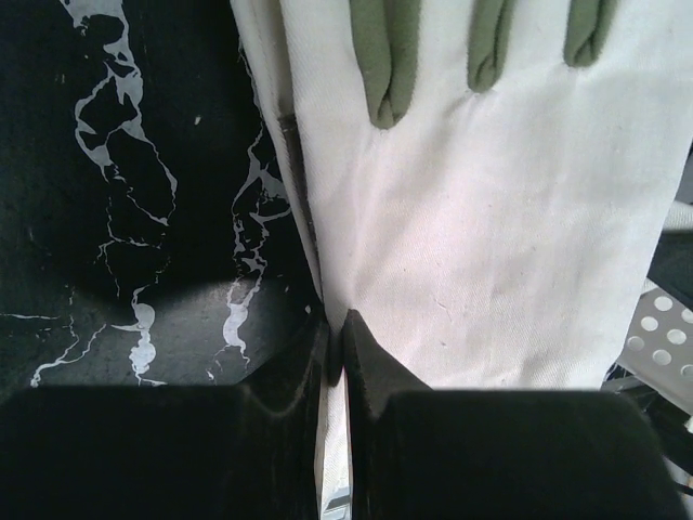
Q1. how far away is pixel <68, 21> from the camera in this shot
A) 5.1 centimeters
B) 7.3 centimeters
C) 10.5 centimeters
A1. C)

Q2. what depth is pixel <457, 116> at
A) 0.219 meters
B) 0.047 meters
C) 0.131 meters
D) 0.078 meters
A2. C)

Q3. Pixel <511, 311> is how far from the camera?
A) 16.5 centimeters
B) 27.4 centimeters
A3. A)

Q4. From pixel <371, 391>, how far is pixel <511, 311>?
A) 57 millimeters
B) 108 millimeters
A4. B)

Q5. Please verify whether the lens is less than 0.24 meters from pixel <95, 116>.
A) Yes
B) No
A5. A)

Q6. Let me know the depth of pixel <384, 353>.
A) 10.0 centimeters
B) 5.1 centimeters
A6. A)

